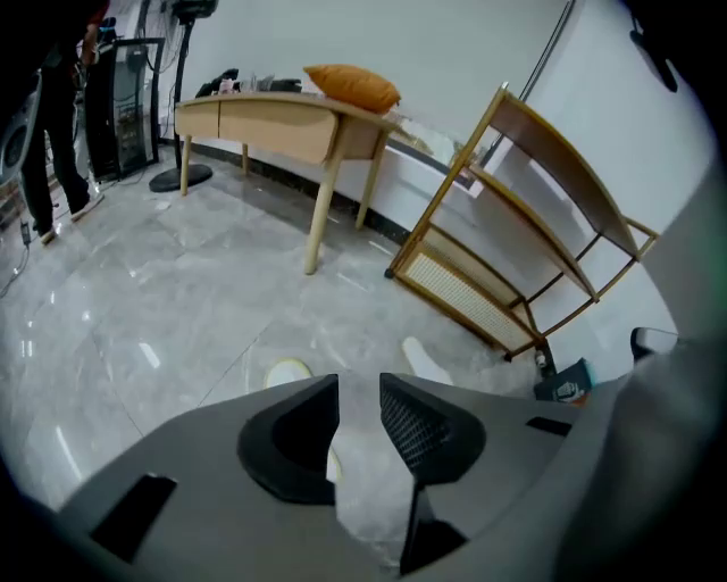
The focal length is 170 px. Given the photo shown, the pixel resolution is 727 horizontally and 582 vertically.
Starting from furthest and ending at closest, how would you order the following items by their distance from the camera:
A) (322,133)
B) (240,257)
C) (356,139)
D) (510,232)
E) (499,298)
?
(499,298) > (510,232) > (240,257) > (356,139) > (322,133)

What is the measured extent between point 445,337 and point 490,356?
26.1 cm

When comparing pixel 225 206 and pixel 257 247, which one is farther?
pixel 225 206

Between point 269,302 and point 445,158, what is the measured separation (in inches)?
41.20

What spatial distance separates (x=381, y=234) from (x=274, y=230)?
51.9 cm

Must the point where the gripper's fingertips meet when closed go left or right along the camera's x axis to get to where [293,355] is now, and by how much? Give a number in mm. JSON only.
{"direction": "left", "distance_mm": 163}

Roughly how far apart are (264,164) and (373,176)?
78.1cm

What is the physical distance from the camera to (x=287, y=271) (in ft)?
1.682

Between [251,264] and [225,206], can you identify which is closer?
[251,264]

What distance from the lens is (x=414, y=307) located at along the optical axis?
612 mm

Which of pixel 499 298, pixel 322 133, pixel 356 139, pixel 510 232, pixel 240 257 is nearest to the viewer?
pixel 322 133

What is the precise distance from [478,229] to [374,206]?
0.499 m

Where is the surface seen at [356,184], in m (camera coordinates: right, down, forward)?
(-0.026, -0.521, 0.757)

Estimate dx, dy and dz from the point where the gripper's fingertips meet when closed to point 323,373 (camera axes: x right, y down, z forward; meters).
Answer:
(-0.095, 0.133, 0.253)

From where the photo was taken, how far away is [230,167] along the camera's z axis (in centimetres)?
87.7

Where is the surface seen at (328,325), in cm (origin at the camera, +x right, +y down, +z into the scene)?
(-8.7, 9.1, 44.8)

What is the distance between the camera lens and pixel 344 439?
288 millimetres

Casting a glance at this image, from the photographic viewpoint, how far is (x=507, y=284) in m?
0.699

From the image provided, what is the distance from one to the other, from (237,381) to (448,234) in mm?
895

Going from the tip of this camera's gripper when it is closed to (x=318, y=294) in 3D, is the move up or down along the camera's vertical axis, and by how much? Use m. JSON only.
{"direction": "up", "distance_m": 0.043}

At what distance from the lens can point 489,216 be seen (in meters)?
0.600

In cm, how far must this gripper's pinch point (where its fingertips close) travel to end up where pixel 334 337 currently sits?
33.8

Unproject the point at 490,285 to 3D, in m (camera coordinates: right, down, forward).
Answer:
(0.648, -0.028, 0.747)

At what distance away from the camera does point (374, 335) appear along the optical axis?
476 millimetres

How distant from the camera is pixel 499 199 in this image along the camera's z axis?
539 millimetres

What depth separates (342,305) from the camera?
0.506 m

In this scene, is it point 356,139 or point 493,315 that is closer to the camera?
point 356,139
